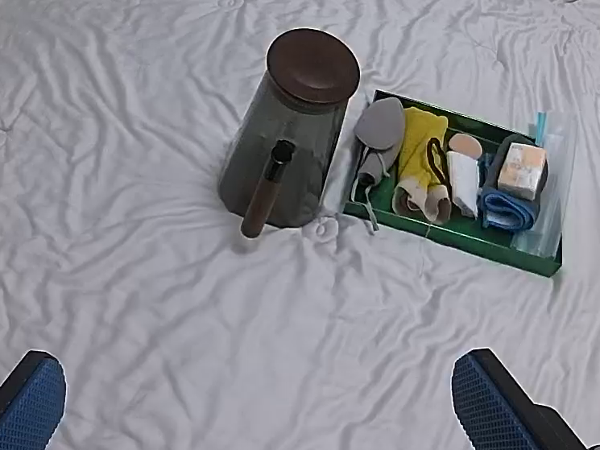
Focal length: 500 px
Relative to the brown handle near <271, 185>, the green tray near <462, 233> is on the right in the image.
The brown handle near <271, 185> is the target; the vertical direction the brown lid near <311, 65> needs to travel in the image is down.
In the photo, the brown lid near <311, 65> appears, relative to the yellow cloth near <422, 196>, more to the left.
In this shot, the vertical image direction of the brown lid near <311, 65> with respect to the yellow cloth near <422, 196> is up.
Sliding the brown lid near <311, 65> over to the green tray near <462, 233> would move it in the image in this vertical direction: down.
